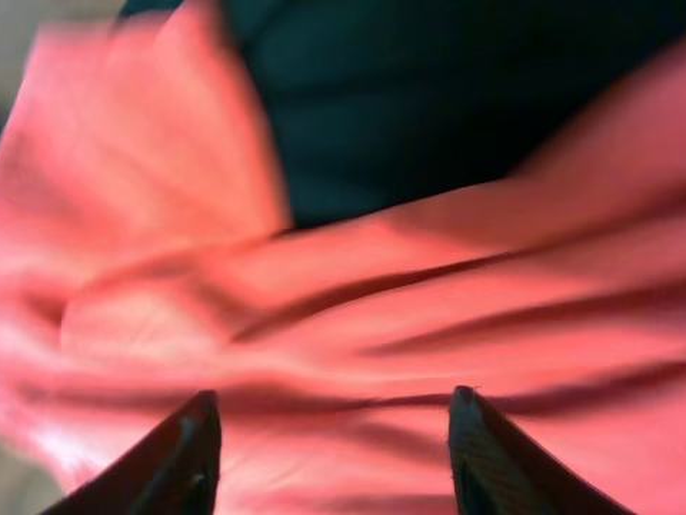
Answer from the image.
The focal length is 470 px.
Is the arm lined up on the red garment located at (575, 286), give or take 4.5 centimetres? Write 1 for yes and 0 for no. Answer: 0
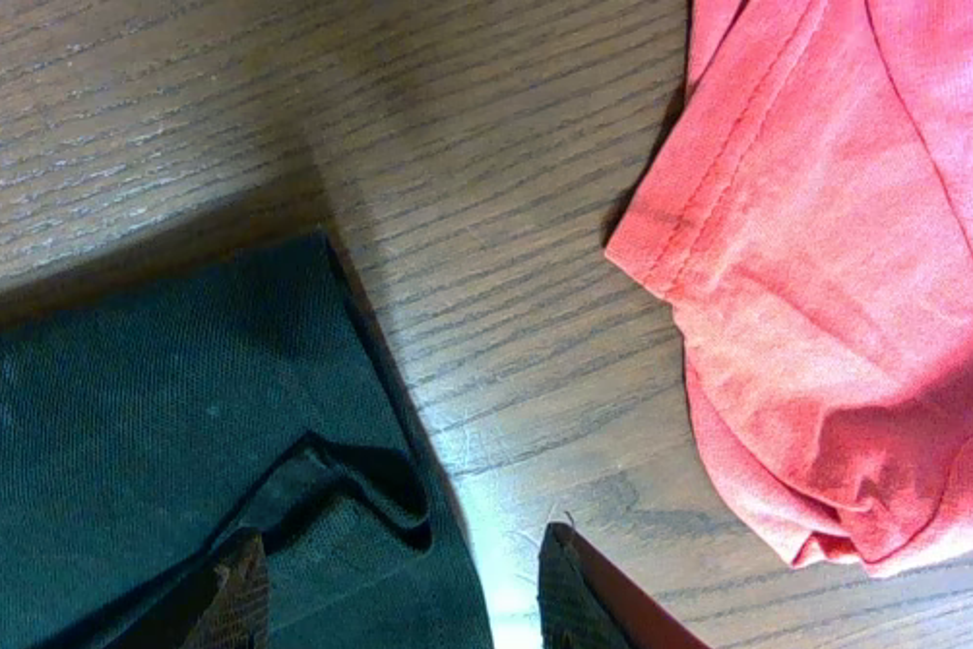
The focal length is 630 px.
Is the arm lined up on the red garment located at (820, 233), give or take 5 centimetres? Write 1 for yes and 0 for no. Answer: 0
